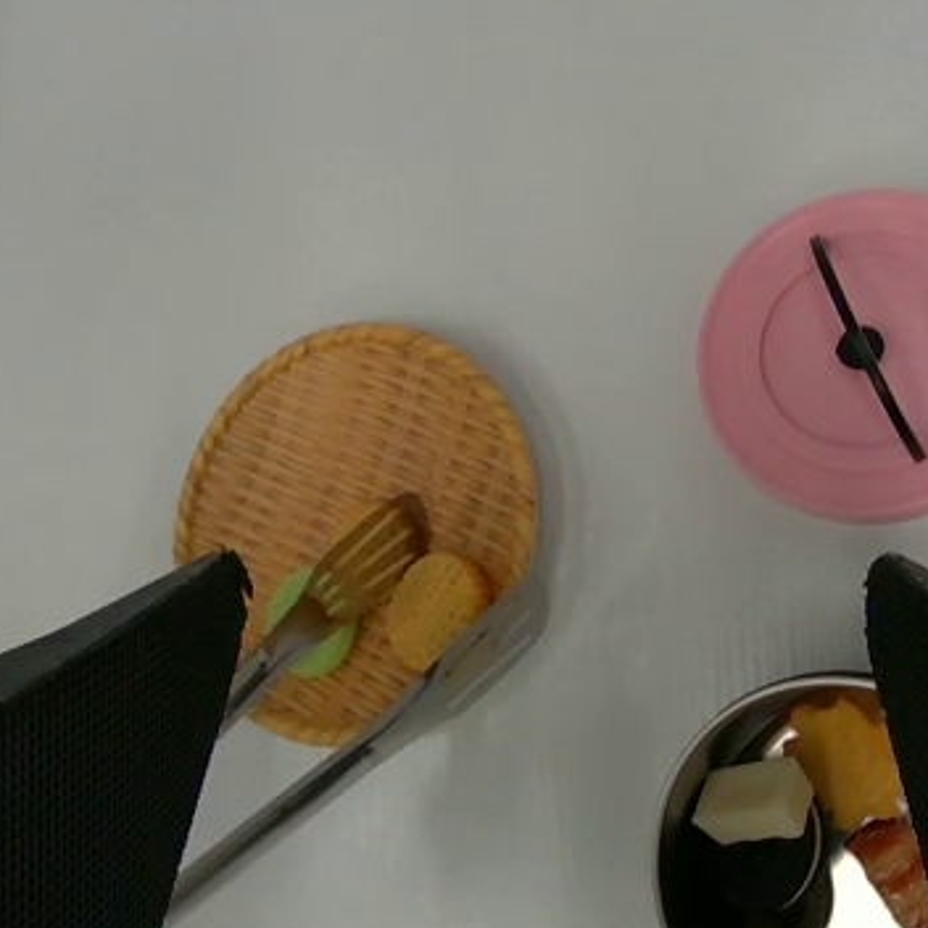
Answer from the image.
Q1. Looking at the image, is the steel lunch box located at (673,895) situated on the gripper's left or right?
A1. Looks like right.

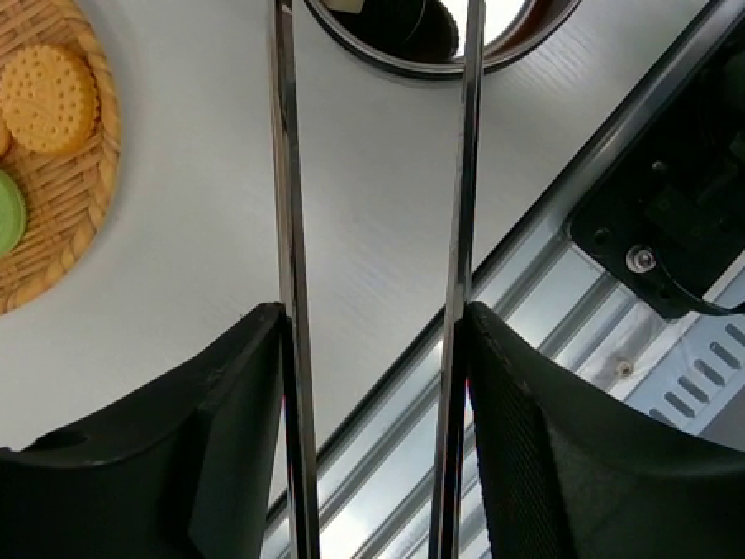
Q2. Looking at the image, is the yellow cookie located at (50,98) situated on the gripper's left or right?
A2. Looks like left.

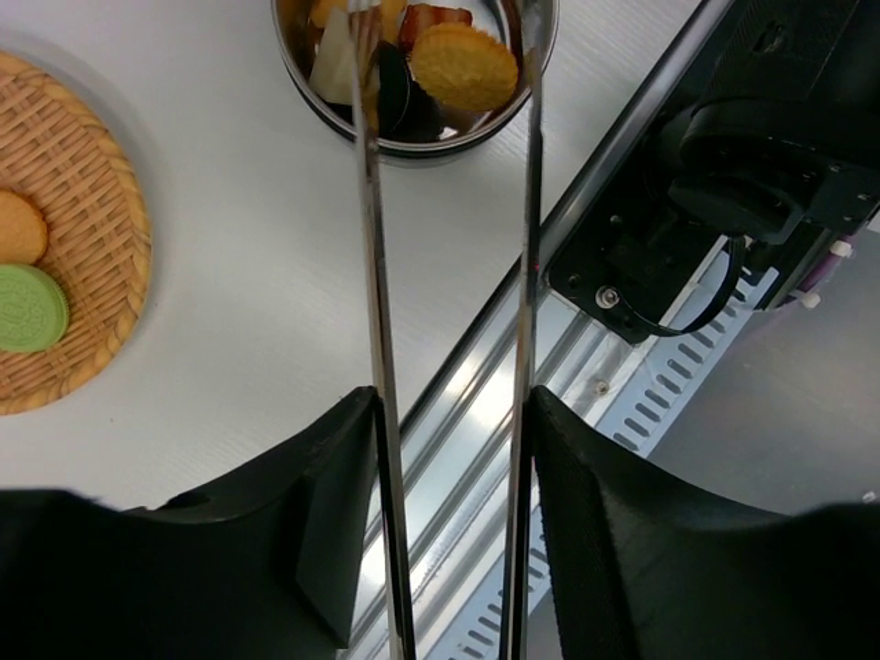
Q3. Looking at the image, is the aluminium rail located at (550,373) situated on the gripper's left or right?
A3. Looks like right.

